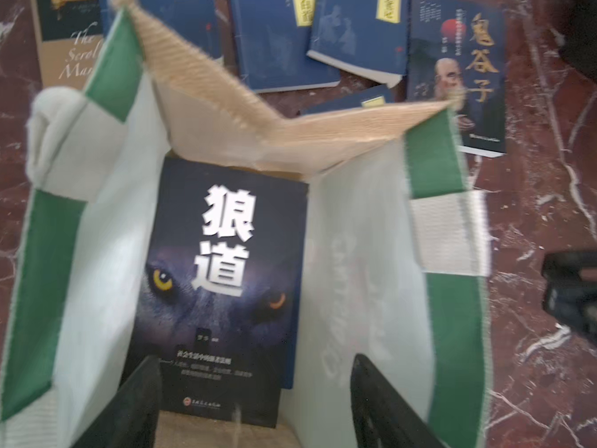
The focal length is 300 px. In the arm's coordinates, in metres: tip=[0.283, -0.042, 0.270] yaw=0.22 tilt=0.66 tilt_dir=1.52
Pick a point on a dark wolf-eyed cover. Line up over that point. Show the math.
Dark wolf-eyed cover: at (221, 265)
Spot straight below the gripper: (214, 290)
Offset right in the image ≈ 0.006 m
Offset up in the image ≈ 0.021 m
Image right, in the arm's axes = (cos(yaw), sin(yaw)) = (cos(0.22), sin(0.22)) = (0.976, 0.218)
Image up, in the arm's axes = (-sin(yaw), cos(yaw)) = (-0.218, 0.976)
Move = offset right · image right + offset up · image up = 0.006 · (0.976, 0.218) + 0.021 · (-0.218, 0.976) = (0.001, 0.022) m
Target = tip + move = (0.283, -0.042) + (0.001, 0.022) = (0.284, -0.020) m
Length of the move = √(0.001² + 0.022²) = 0.022 m
Lined up before moving (within 0.02 m)? 0.022 ≥ 0.02, so no
